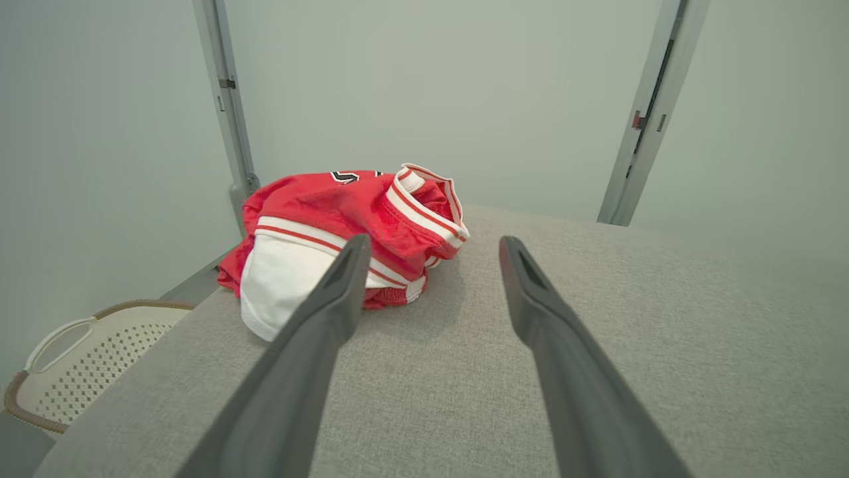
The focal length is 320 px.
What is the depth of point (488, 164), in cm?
77.1
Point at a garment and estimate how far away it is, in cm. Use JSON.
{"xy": [310, 210], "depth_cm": 26.4}
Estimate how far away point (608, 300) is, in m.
0.308
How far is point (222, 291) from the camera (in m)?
0.330
